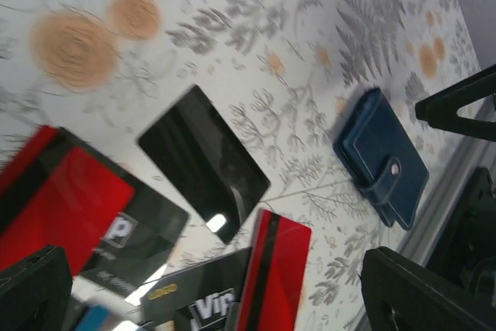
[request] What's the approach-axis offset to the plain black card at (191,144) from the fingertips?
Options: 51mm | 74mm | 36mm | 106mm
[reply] 106mm
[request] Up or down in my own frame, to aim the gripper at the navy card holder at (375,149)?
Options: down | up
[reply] down
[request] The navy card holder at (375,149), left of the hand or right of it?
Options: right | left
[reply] right
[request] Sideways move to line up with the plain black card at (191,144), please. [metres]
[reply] Left 0.014m
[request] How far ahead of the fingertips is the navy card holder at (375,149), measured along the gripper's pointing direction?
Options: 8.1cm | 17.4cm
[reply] 17.4cm
